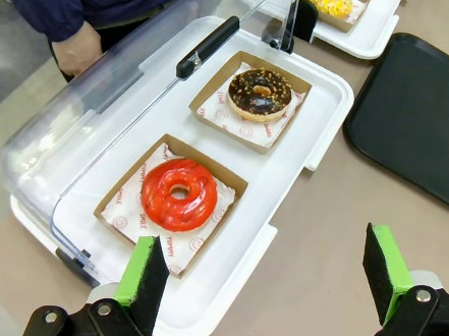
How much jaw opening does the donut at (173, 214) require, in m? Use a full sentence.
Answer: The donut at (173, 214) is approximately 0.089 meters in width.
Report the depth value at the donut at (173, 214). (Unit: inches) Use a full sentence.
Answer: Measured from the camera, the donut at (173, 214) is 16.0 inches away.
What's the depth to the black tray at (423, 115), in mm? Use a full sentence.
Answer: From the viewpoint of this photo, the black tray at (423, 115) is 585 millimeters away.
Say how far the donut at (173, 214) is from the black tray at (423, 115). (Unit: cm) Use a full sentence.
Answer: The distance separating the donut at (173, 214) and the black tray at (423, 115) is roughly 45.0 centimeters.
